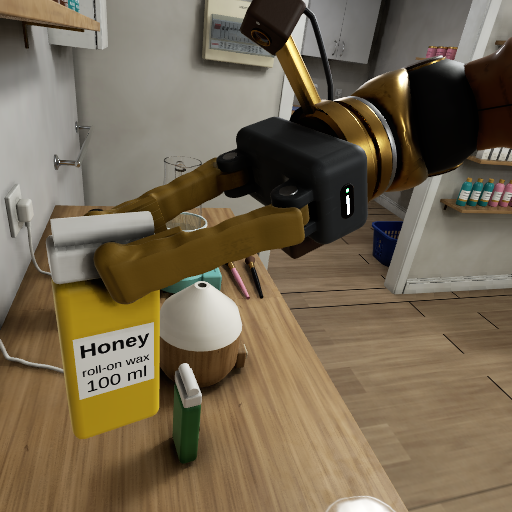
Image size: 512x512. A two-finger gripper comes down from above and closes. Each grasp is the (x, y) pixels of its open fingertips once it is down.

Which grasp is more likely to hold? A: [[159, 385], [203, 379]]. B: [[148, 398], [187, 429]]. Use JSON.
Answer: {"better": "A", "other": "misses"}

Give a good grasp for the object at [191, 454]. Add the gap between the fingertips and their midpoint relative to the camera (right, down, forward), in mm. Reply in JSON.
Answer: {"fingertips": [[160, 404], [210, 389]], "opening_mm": 65, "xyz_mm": [-86, 174, 489]}

